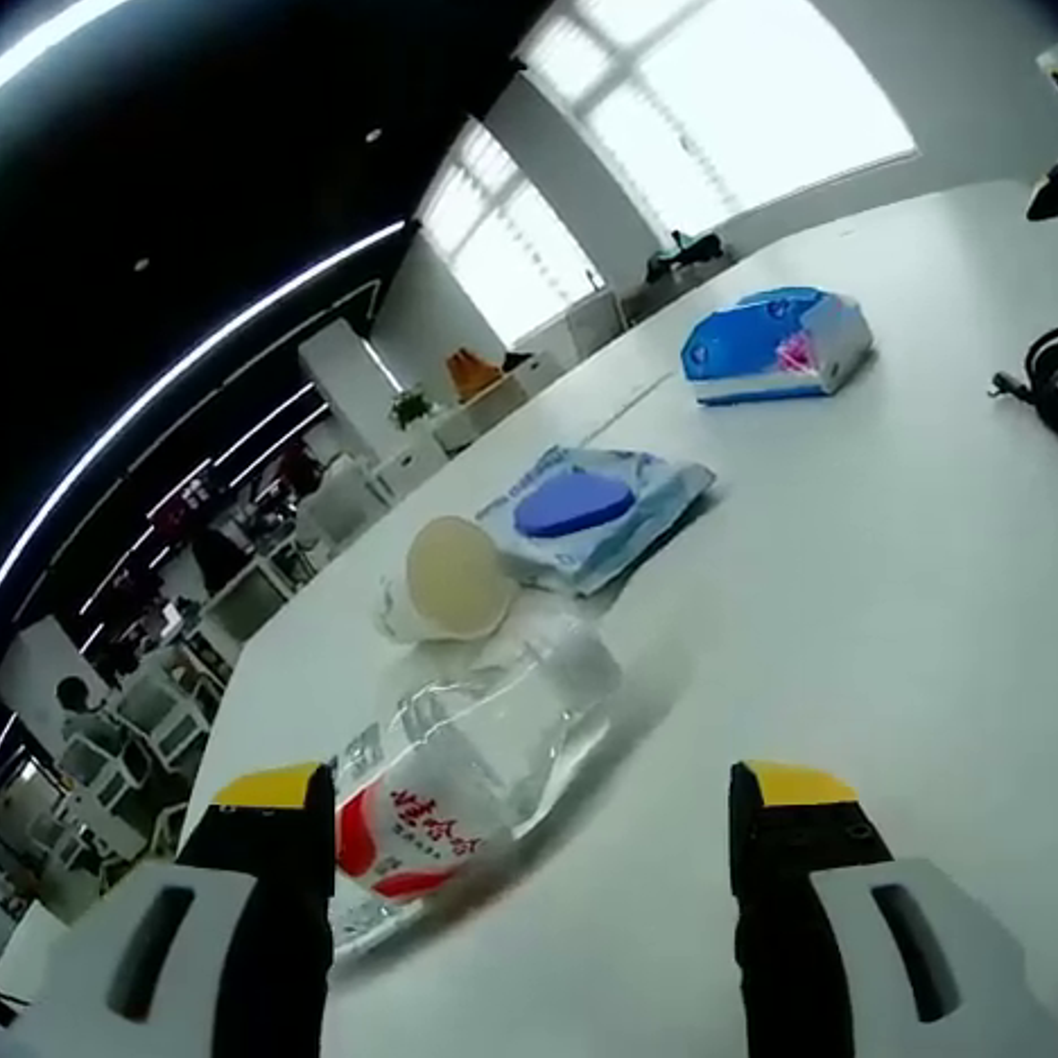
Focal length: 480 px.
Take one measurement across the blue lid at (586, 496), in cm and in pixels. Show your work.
Actual size ≈ 8.8 cm
Opposite edges: (514, 518), (627, 484)
Size in pixels = √((627 − 514)² + (518 − 484)²) = 118 px
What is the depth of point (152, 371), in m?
2.823
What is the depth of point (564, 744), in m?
0.170
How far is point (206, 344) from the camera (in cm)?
303.6
